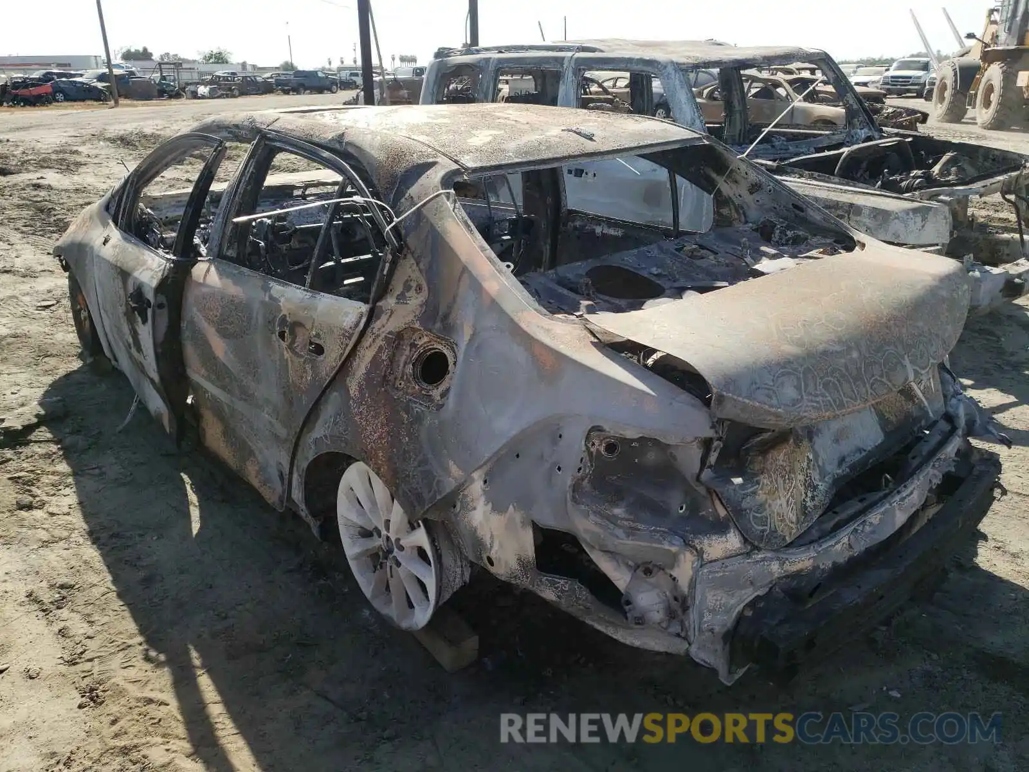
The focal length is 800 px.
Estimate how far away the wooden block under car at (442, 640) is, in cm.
268.6
